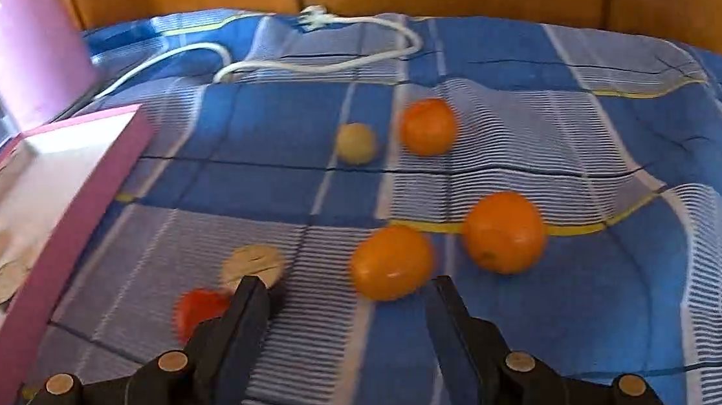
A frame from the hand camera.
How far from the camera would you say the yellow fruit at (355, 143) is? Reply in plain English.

255 millimeters.

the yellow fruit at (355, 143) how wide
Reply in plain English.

It measures about 27 millimeters.

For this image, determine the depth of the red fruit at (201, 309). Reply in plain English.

The depth is 161 millimeters.

